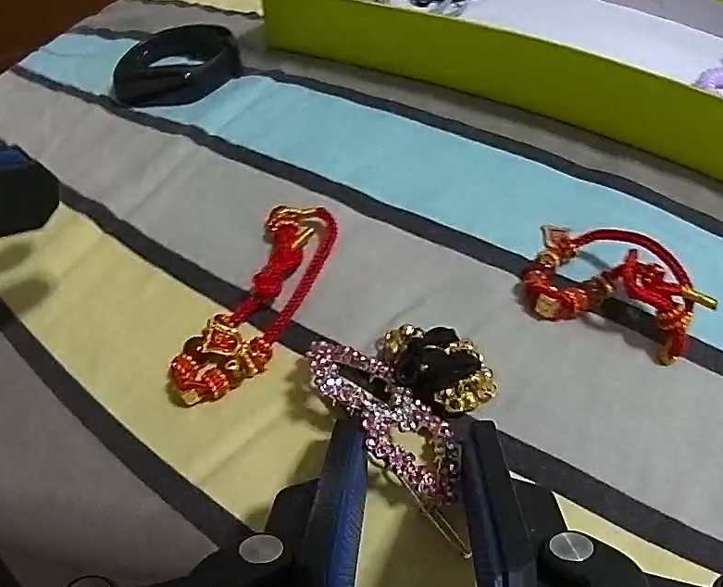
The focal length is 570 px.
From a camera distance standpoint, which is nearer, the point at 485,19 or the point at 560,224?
the point at 560,224

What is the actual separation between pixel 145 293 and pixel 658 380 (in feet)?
0.489

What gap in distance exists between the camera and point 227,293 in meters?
0.164

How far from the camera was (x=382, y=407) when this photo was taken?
0.128 m

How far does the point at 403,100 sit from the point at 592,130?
0.248 ft

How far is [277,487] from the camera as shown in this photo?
0.125 metres

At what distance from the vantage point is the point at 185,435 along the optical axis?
0.135m

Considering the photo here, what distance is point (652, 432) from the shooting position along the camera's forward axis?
0.122m

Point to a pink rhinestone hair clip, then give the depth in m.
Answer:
(395, 417), 0.126 m

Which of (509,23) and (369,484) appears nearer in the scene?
(369,484)

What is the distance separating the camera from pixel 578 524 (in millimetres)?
111

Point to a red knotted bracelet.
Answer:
(608, 287)

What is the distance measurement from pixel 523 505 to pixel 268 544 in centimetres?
4.2

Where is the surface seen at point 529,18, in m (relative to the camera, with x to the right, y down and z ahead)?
(0.085, -0.143, 0.262)

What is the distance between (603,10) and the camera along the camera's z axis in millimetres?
269

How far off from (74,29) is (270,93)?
0.214 m

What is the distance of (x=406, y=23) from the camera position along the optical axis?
8.12 inches

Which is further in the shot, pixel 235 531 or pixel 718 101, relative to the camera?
pixel 718 101

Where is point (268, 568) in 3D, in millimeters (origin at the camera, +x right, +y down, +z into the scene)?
(-14, 39, 74)
